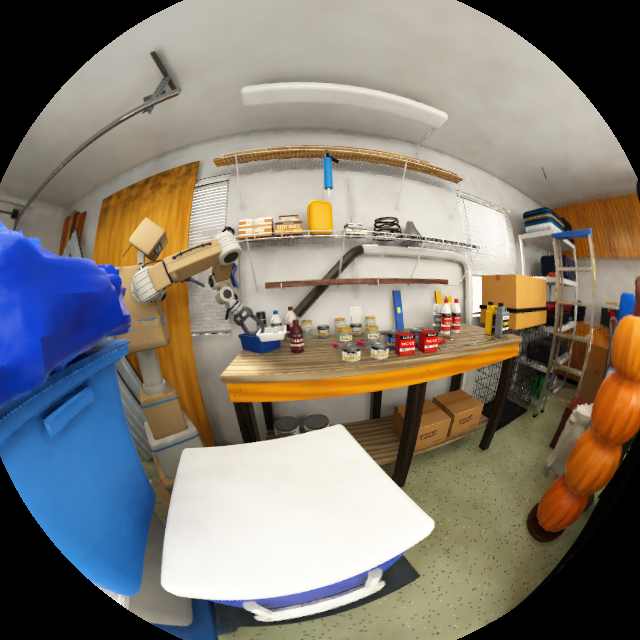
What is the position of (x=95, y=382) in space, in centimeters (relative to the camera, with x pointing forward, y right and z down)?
(18.9, -36.7, 10.2)

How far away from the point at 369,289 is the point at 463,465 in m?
1.552

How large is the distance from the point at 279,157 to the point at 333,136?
0.597m

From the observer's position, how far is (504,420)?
132.5cm

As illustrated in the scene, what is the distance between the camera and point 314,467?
353 millimetres

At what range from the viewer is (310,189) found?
1327 millimetres

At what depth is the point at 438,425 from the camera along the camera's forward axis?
1066mm

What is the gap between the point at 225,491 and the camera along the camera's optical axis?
26.9 cm

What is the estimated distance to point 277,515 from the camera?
23.2 cm

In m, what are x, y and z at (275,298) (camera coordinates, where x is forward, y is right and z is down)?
(1.407, -0.304, -0.147)

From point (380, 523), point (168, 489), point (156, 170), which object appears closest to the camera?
point (380, 523)

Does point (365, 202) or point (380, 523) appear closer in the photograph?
point (380, 523)

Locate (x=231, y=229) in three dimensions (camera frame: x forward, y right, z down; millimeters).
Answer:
(1164, -561, -574)

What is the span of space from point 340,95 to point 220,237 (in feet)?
3.796

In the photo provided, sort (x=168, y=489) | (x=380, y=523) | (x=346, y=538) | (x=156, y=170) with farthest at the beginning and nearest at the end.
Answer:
(x=156, y=170)
(x=168, y=489)
(x=380, y=523)
(x=346, y=538)

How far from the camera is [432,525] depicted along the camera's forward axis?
0.178 metres

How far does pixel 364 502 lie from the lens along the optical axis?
0.255 m

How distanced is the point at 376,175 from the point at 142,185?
203.3 centimetres

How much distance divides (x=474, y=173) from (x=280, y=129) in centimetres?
202.4

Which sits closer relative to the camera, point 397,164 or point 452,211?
point 397,164

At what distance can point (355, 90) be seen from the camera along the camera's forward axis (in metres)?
0.676

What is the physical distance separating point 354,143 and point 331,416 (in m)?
2.279
